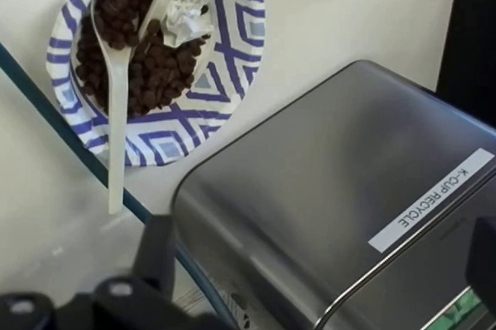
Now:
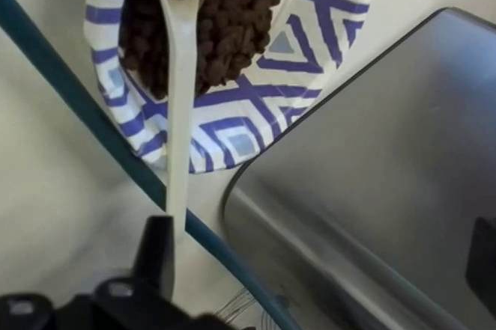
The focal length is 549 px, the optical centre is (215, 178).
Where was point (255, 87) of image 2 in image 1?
[183, 111]
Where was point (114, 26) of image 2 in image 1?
[65, 64]
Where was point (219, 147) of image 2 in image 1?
[151, 150]
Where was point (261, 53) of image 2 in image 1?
[188, 88]
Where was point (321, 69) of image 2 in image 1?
[229, 100]
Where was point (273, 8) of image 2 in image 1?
[196, 57]
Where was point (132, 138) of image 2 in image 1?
[81, 136]
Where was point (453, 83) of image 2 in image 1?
[353, 116]
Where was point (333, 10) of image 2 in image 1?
[235, 59]
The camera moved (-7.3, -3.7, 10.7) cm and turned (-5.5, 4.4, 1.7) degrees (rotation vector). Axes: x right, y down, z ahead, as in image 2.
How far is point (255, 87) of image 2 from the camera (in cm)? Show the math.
In image 1: (183, 111)
Lens distortion: small
Without the rotation = (183, 111) rotated by (5.5, -4.4, -1.7) degrees = (137, 58)
Shift in x = 137 − 255 = -118 px
Pixels from centre = 137 − 215 = -78 px
Depth = (focal length × move right − pixels from centre × move ahead) ÷ shift = (549 × (-7.3) − (-78) × 10.7) ÷ (-118) = (-4007.7 − (-834.6)) ÷ (-118) = -3173.1 ÷ (-118) = 26.9 cm
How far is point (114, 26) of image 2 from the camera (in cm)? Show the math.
In image 1: (65, 64)
Lens distortion: small
Without the rotation = (65, 64) rotated by (5.5, -4.4, -1.7) degrees = (10, 10)
Shift in x = 10 − 114 = -104 px
Pixels from centre = 10 − 215 = -205 px
Depth = (focal length × move right − pixels from centre × move ahead) ÷ shift = (549 × (-7.3) − (-205) × 10.7) ÷ (-104) = (-4007.7 − (-2193.5)) ÷ (-104) = -1814.2 ÷ (-104) = 17.4 cm
